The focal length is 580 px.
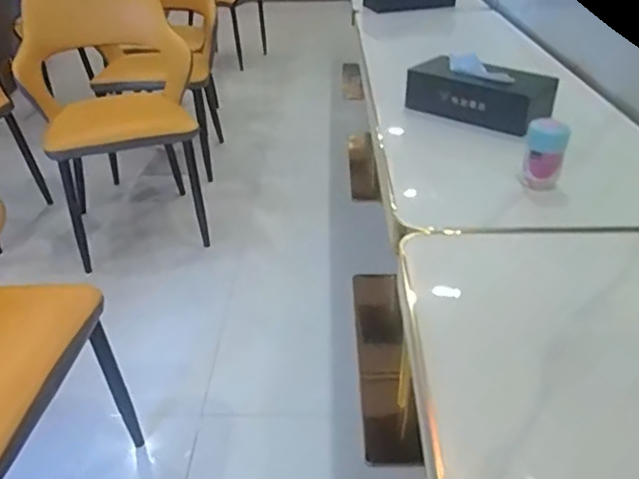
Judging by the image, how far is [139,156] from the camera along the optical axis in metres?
2.32

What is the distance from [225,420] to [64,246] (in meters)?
0.92

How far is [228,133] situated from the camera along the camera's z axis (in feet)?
9.28

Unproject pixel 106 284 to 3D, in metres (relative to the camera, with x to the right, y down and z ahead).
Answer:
(-0.626, 0.133, 1.701)

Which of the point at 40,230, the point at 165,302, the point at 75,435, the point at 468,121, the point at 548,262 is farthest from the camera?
the point at 40,230

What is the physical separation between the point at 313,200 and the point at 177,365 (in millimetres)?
967

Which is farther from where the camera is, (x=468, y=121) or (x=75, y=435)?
(x=75, y=435)

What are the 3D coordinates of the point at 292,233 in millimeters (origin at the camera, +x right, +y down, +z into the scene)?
(-93, -21, 1983)

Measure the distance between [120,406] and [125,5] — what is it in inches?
51.69

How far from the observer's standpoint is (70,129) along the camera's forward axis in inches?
65.17

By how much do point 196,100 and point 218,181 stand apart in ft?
1.23

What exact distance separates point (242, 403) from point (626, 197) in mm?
959

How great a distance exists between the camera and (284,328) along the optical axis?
1.54m

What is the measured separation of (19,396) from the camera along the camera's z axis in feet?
2.92

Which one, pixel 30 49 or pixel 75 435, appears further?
pixel 30 49

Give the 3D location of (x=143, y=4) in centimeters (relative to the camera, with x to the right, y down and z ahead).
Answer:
(-58.6, -78.2, 192.8)

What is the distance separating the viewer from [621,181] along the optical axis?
28.14 inches

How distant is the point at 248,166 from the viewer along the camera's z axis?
2389 millimetres

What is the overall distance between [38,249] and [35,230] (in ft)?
0.45

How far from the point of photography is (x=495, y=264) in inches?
24.75

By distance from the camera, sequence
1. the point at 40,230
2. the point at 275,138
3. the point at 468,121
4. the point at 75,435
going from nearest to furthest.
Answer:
the point at 468,121 < the point at 75,435 < the point at 40,230 < the point at 275,138

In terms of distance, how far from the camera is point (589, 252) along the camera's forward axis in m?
0.59

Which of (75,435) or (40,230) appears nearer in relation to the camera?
(75,435)
